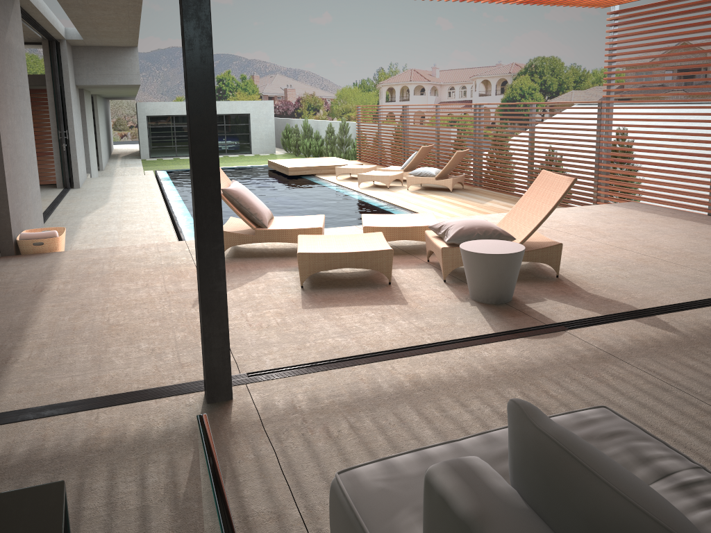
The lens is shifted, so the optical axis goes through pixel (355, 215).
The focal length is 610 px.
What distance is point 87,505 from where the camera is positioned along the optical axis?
223cm

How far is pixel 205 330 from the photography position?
292 centimetres

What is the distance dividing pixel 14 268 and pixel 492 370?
181 inches

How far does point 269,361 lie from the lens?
352 cm

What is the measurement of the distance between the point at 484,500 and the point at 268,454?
168 centimetres

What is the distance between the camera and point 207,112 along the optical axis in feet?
9.08

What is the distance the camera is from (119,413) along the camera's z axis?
290cm

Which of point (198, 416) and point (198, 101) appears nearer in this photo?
point (198, 416)

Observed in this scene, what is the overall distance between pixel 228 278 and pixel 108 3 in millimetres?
5748

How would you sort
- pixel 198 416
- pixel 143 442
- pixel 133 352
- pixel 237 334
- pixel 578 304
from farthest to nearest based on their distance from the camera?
pixel 578 304
pixel 237 334
pixel 133 352
pixel 143 442
pixel 198 416

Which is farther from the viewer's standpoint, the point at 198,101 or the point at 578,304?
the point at 578,304

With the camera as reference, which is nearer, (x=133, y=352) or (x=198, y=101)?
(x=198, y=101)

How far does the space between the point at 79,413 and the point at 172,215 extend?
7534mm

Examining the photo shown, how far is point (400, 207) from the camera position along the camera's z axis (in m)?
10.5

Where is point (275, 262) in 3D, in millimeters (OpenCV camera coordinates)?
(-745, 447, 5751)

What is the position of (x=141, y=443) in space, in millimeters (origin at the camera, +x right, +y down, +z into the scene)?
(-920, 983, 2644)

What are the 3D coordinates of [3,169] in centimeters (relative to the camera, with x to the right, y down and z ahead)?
(-348, -45, 607)

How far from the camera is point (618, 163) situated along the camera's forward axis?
10.1 metres

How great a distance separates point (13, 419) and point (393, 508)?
2126 mm

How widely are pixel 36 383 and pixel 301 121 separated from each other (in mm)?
28462

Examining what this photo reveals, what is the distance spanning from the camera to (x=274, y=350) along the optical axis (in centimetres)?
367

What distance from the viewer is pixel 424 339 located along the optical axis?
3.80 meters

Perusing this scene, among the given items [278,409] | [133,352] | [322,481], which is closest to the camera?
[322,481]
